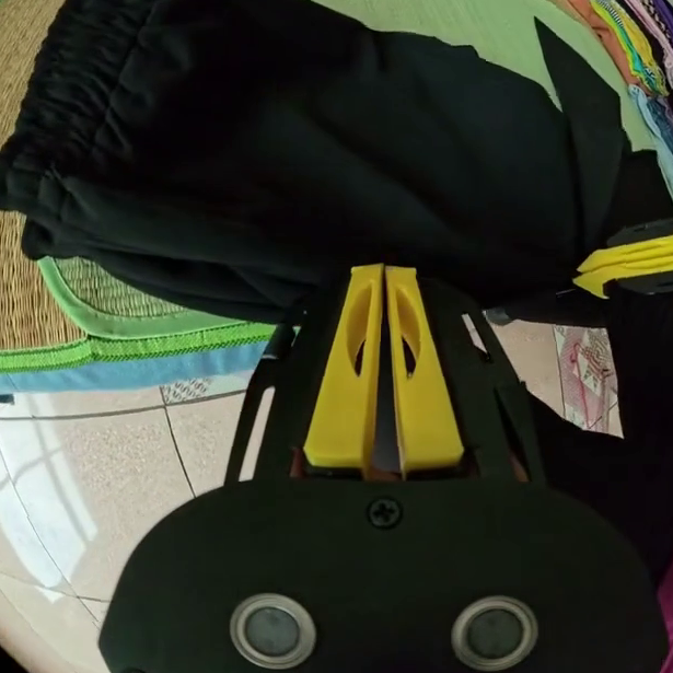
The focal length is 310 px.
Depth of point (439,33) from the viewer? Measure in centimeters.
33
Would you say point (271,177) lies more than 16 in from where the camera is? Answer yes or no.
no
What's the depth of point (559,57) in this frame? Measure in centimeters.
41
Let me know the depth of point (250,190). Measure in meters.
0.24
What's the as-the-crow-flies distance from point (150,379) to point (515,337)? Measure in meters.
1.38
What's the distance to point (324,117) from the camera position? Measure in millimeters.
266
